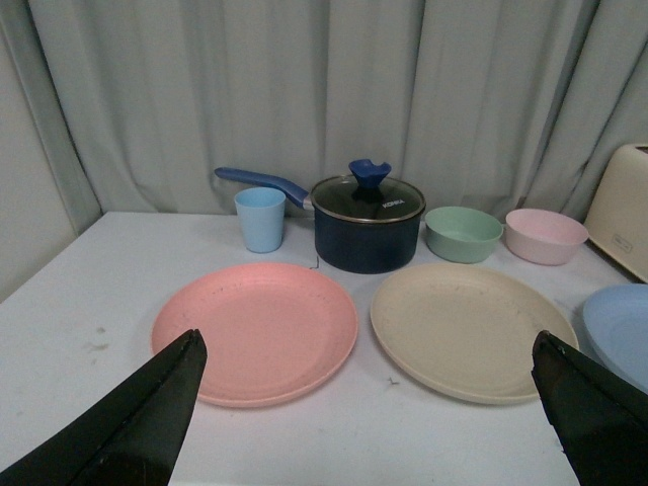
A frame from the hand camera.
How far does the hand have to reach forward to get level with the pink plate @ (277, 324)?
Roughly 29.6 cm.
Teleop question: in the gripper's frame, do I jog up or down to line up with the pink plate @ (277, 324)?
Down.
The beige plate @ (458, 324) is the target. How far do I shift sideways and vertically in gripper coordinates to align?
Right by 15.2 cm; down by 24.8 cm.
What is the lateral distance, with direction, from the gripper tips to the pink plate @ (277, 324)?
Left by 6.3 cm.
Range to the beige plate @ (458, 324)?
Roughly 48.0 cm.
